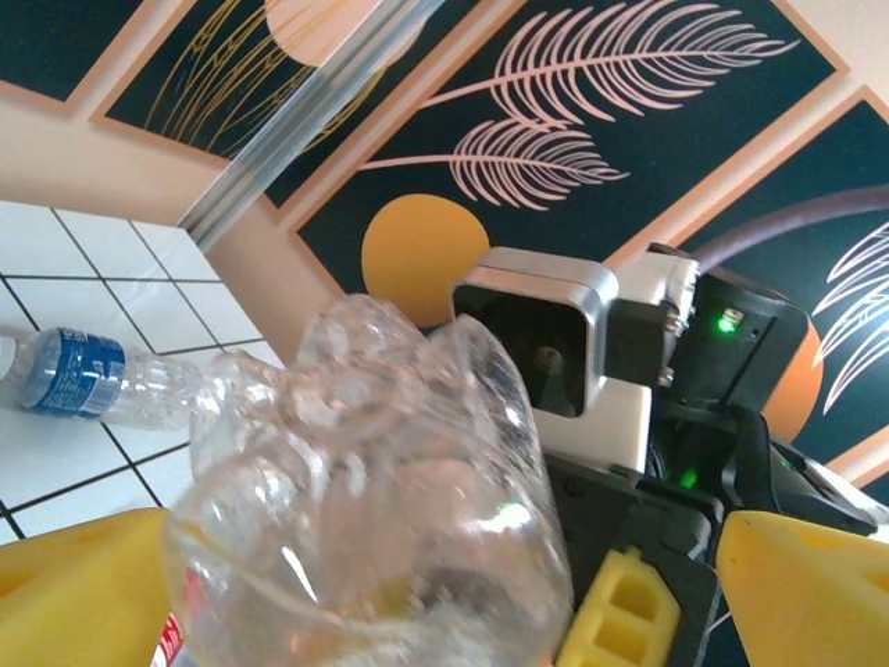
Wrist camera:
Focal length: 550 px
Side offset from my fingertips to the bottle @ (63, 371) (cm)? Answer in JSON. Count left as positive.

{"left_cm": 27.0}

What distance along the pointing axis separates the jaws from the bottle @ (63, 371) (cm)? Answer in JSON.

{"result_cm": 26.3}

